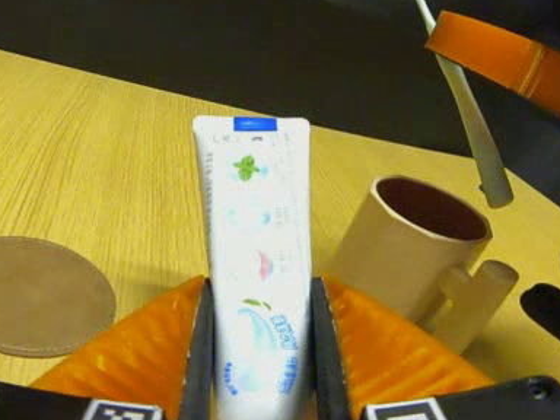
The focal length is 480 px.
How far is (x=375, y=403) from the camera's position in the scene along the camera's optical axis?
91 mm

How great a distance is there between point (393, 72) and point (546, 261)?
0.34 m

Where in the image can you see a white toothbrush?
(465, 101)

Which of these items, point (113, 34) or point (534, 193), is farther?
point (534, 193)

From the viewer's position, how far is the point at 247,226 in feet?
0.46

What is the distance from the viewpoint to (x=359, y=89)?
0.59m

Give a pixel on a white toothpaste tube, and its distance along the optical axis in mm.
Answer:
[255, 247], 138 mm

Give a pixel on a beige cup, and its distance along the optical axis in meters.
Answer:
(411,254), 0.202 meters

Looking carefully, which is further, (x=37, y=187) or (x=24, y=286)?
(x=37, y=187)

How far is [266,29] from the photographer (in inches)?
20.02

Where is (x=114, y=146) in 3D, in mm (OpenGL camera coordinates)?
(-138, 56, -369)

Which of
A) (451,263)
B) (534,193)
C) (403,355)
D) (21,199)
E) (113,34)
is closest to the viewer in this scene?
(403,355)

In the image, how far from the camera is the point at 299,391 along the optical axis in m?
0.12

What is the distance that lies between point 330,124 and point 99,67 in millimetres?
308

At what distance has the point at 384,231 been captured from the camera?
0.20 m

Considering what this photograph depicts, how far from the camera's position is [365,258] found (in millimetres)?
216

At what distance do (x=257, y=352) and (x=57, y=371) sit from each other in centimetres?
5.4

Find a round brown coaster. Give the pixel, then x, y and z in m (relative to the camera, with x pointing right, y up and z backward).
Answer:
(24, 295), at (-0.124, -0.055, -0.205)

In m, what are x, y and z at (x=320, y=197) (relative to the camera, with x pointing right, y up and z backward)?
(0.035, 0.012, -0.409)

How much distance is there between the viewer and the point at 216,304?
0.14m

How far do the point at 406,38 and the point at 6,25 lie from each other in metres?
0.51
